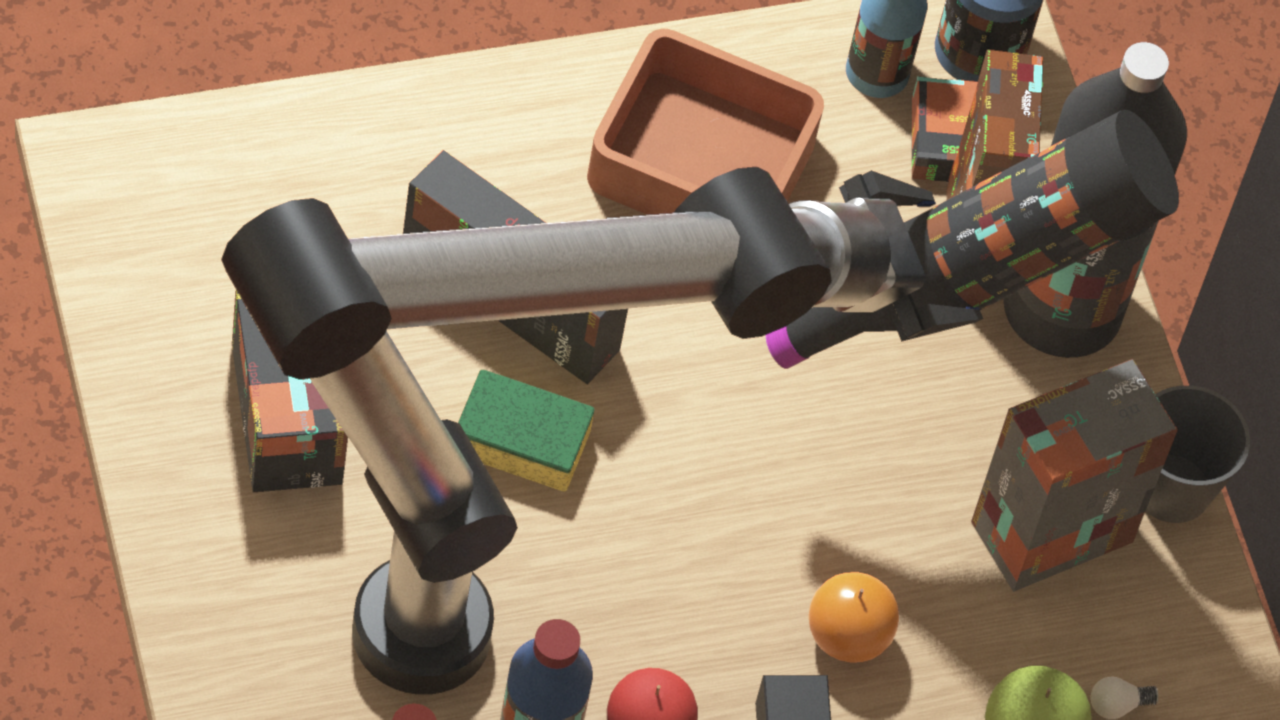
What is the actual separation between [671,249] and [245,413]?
532 millimetres

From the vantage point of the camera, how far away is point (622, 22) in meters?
4.466

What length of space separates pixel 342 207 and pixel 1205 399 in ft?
2.077

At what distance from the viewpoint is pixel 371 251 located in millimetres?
2894

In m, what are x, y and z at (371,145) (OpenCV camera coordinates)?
(-0.195, -0.156, 3.581)

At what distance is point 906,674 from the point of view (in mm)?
3399

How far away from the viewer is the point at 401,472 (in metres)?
3.093

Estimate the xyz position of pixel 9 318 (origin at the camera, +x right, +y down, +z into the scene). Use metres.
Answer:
(-0.542, -0.036, 4.234)

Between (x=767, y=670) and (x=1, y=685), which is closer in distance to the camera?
(x=767, y=670)

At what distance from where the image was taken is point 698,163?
359.9cm

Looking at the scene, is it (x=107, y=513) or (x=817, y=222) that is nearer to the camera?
(x=817, y=222)

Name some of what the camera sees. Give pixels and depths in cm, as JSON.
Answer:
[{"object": "box", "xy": [1073, 474], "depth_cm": 331.8}, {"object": "sponge", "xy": [526, 429], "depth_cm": 343.2}]

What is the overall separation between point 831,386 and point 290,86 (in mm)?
457

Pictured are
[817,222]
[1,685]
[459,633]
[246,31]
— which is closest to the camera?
[817,222]

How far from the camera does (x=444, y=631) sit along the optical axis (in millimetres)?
3319

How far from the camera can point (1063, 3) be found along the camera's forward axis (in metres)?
4.530

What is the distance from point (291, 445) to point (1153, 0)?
142.6cm

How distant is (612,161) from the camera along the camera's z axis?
3539 mm
